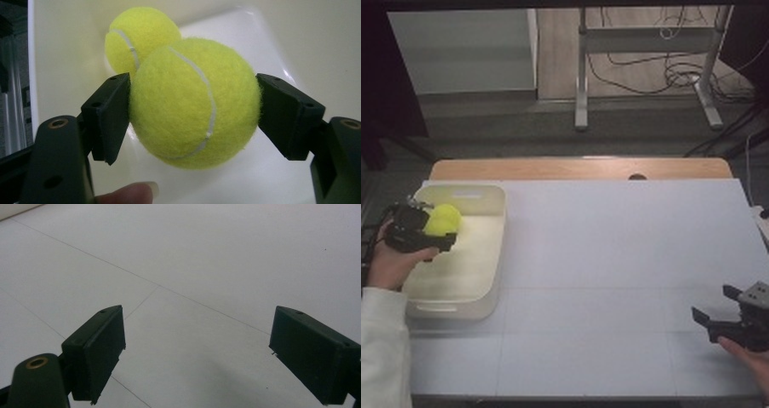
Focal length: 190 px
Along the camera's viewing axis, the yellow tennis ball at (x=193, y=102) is 6.3 cm out.
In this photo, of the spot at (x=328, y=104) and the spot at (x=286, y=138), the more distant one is the spot at (x=328, y=104).
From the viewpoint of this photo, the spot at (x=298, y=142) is 7.9 cm away.
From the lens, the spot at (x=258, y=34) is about 20.1 cm away.
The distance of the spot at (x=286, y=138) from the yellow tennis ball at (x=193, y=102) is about 4.9 cm.
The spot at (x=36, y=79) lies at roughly 9.7 cm from the camera.
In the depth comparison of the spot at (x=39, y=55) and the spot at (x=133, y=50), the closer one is the spot at (x=39, y=55).
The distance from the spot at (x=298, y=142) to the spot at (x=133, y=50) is 11.2 cm.
